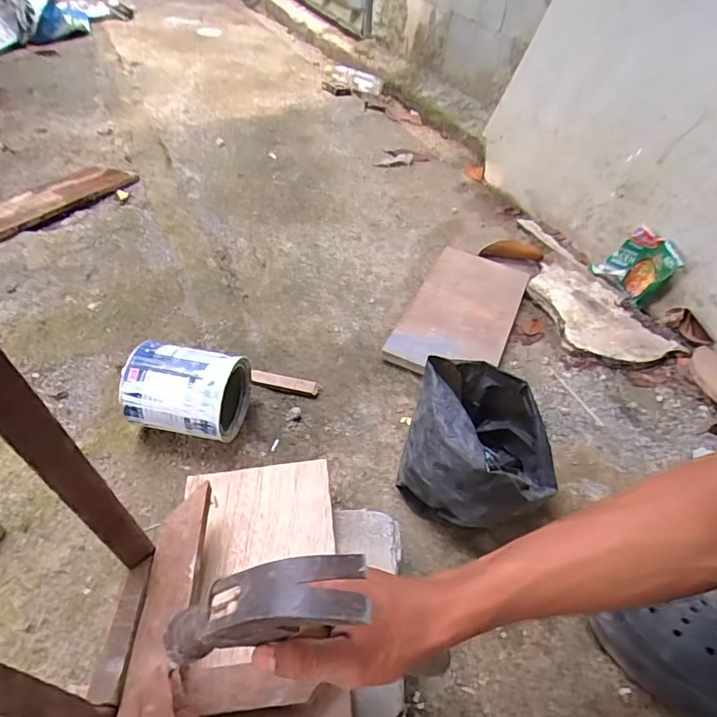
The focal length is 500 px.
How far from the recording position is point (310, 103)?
1.535 metres

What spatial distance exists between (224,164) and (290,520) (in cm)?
98.5

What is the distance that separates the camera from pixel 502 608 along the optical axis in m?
0.325

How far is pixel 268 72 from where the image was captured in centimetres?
160.8

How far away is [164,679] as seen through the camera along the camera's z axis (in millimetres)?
333

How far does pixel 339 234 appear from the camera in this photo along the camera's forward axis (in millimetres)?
1051

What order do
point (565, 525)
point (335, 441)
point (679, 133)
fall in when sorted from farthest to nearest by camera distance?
point (679, 133) > point (335, 441) > point (565, 525)

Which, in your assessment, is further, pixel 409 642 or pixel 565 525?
pixel 565 525

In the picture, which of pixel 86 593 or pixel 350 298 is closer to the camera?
pixel 86 593

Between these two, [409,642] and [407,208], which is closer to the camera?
[409,642]

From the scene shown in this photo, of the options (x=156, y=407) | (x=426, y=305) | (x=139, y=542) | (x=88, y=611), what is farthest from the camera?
(x=426, y=305)

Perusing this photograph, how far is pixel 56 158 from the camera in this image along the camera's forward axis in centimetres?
120.8

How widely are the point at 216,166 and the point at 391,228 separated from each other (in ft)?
1.506

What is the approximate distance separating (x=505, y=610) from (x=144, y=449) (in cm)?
49.8

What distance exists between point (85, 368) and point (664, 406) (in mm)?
884

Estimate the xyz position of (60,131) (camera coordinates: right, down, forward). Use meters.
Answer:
(-0.758, -0.578, 1.295)

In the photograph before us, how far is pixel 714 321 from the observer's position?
86.4cm

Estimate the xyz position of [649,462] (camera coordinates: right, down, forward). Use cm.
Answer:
(40.6, 14.5, 68.8)

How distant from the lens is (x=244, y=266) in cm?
93.6

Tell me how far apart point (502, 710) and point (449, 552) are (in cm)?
15.8

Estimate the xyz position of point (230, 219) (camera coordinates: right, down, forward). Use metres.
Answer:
(-0.263, -0.288, 1.041)

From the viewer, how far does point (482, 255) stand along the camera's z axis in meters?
0.999

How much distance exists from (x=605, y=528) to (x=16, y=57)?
199.7 centimetres
